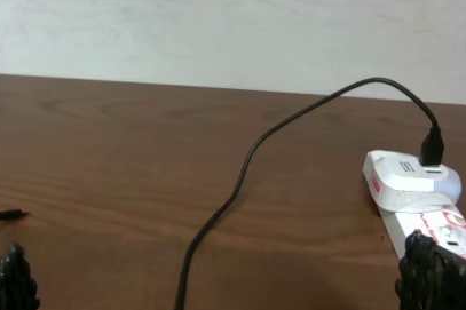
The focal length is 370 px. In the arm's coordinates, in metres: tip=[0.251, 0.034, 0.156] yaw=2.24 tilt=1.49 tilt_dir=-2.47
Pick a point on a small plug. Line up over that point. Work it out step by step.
Small plug: pixel (432, 148)
Going straight down, the gripper lands: below the image
Gap right in the image: about 0.198 m
Gap up in the image: about 0.223 m
Image right, in the arm's axes = (cos(yaw), sin(yaw)) = (cos(2.24), sin(2.24)) = (-0.620, 0.784)
Image up, in the arm's axes = (-sin(yaw), cos(yaw)) = (-0.784, -0.620)
Move = gap right * image right + gap up * image up = 0.198 * (-0.620, 0.784) + 0.223 * (-0.784, -0.620) = (-0.298, 0.017) m
New position = tip + move = (0.251, 0.034) + (-0.298, 0.017) = (-0.047, 0.051) m
Length of the move = sqrt((-0.298)^2 + 0.017^2) = 0.298 m
Lined up to begin with (within 0.02 m)? 0.298 >= 0.02, so no
